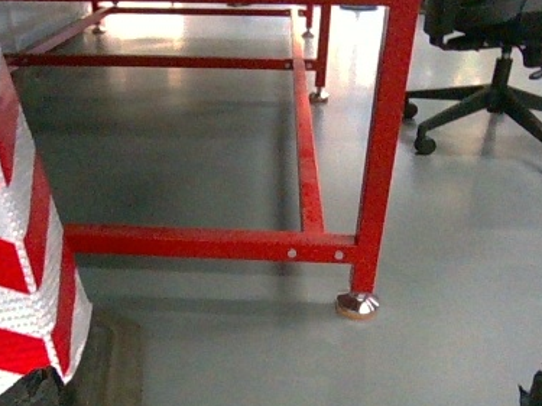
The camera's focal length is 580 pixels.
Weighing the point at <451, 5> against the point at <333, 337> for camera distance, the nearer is the point at <333, 337>.
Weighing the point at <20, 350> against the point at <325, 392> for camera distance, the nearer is the point at <20, 350>.
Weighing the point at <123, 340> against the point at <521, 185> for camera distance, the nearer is the point at <123, 340>.
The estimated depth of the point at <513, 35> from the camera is 163 cm.
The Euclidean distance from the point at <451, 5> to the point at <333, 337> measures 112 cm.
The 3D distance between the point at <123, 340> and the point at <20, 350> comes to 25 cm.
